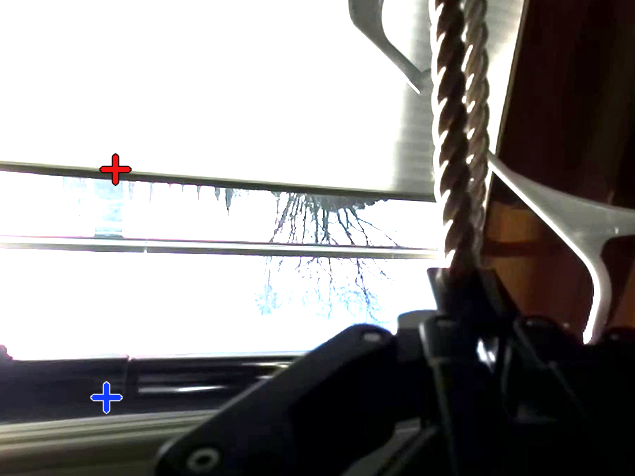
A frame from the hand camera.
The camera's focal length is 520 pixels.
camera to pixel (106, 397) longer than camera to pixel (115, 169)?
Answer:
nope
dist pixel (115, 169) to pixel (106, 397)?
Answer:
71.3 centimetres
